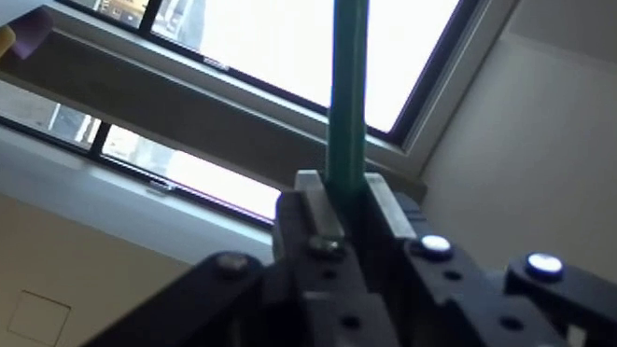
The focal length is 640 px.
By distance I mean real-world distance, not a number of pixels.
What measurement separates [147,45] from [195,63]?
0.28 m

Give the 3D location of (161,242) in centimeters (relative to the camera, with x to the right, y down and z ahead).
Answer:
(-73.3, 34.1, 312.0)

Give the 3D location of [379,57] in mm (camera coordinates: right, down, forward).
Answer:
(392, -662, 3683)

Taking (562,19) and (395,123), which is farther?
(395,123)

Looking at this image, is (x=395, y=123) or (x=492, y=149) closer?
(x=492, y=149)

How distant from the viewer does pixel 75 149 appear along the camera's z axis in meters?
3.64

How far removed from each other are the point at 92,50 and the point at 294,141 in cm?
115.2

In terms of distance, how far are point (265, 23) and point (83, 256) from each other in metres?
1.60

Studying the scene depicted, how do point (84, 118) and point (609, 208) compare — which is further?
point (84, 118)

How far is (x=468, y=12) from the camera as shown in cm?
362.8

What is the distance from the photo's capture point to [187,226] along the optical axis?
341.7 centimetres

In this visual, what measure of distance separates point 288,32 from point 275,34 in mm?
74

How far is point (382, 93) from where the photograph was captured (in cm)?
375.8

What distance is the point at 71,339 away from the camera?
3096 mm

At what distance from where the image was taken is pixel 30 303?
300.4 centimetres

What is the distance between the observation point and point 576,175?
2.48 metres

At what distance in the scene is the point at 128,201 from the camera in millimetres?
3370

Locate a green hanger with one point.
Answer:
(351, 6)
